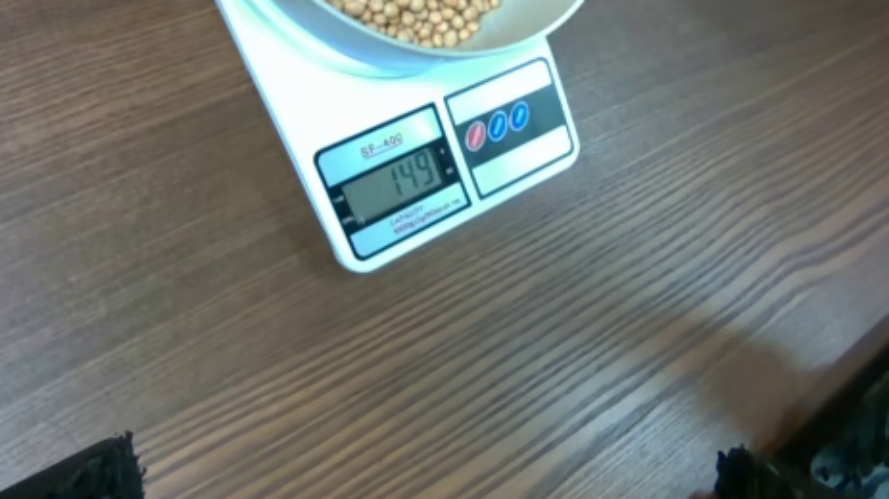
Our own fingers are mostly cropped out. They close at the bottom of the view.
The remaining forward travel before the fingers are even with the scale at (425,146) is 22.6 cm.
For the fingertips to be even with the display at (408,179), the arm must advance 21.7 cm.
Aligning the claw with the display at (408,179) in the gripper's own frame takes 1.8 cm left and 2.7 cm down.
